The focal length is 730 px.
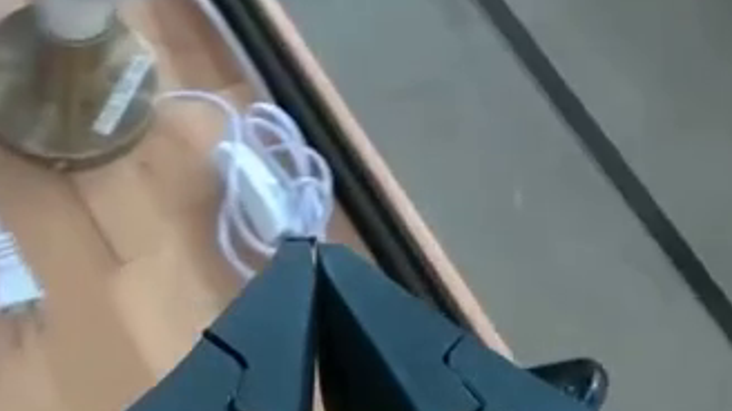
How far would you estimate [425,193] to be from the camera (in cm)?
153.5

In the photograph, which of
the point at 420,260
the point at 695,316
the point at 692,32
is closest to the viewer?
the point at 420,260

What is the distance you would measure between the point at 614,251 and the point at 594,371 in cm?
132.2

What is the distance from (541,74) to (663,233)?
0.449 m

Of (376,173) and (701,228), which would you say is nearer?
(376,173)

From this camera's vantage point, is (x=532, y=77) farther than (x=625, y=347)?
Yes

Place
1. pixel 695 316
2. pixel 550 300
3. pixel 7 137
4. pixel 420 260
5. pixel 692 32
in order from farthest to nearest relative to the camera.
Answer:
pixel 692 32 → pixel 695 316 → pixel 550 300 → pixel 420 260 → pixel 7 137

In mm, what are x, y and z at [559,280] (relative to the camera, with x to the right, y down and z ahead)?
(389, 151, 1587)

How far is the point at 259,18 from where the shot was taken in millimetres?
436

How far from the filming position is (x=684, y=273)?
1724 millimetres

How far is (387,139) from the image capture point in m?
1.543

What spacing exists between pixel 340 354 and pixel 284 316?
0.039ft

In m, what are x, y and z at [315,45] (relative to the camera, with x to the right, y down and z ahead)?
(-0.112, -0.346, 1.558)

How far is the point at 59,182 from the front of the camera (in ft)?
1.195

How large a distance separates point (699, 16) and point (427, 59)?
0.891 metres

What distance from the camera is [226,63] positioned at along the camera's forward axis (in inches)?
16.96

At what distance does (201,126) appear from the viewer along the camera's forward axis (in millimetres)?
410

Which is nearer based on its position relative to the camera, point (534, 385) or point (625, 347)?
point (534, 385)

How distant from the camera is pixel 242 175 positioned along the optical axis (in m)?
0.379

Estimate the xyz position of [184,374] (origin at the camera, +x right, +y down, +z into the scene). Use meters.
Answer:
(-0.017, 0.015, 0.066)

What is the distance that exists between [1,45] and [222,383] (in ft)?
1.183

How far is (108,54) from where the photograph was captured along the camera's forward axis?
34.2 cm

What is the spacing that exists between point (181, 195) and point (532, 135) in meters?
1.401
